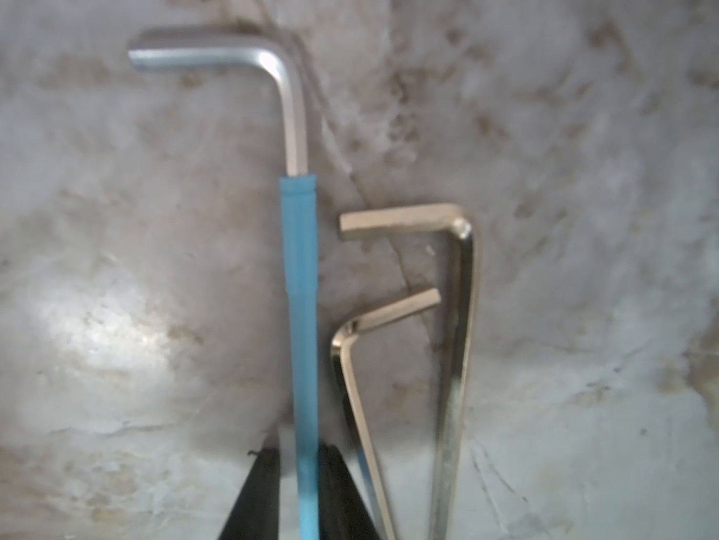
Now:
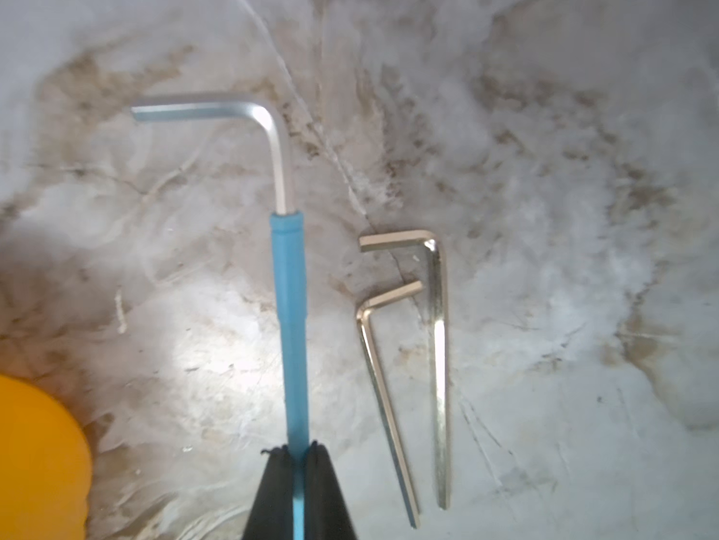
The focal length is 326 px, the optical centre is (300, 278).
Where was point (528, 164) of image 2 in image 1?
[630, 90]
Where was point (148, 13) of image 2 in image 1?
out of view
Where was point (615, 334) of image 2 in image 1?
[684, 353]
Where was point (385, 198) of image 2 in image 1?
[387, 143]
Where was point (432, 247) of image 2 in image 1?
[462, 233]
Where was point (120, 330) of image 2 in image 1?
out of view
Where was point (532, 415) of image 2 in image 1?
[560, 455]
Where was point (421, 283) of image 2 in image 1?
[438, 292]
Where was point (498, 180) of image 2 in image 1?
[578, 118]
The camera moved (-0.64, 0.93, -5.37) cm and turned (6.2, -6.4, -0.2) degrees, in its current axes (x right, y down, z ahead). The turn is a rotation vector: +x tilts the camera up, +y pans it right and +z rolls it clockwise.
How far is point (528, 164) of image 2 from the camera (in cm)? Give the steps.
In image 1: (630, 90)
Lens distortion: small, but non-square pixels can throw off triangulation
Depth ≈ 11.6 cm
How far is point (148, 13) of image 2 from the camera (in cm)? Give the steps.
In image 1: out of view, so can't triangulate
Depth ≈ 10.4 cm
